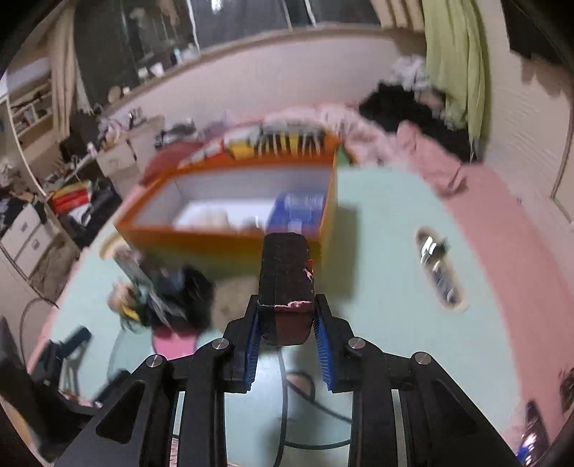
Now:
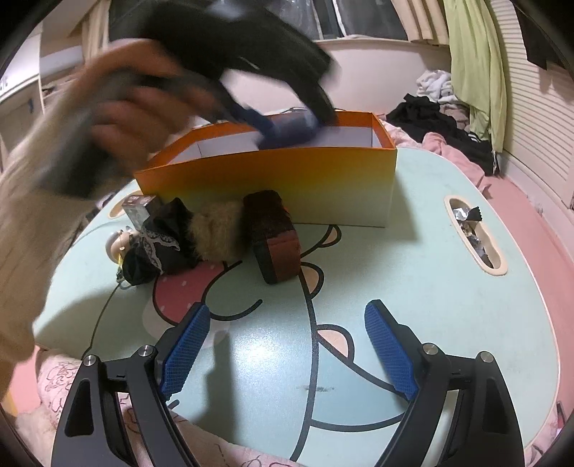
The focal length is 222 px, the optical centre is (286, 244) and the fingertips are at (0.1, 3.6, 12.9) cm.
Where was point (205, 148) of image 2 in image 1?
[184, 188]
